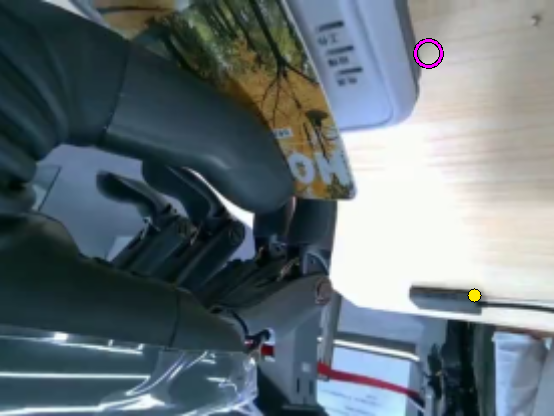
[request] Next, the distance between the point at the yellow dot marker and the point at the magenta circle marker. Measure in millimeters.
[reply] 325 mm
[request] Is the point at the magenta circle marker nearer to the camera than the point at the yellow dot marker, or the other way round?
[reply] the point at the magenta circle marker
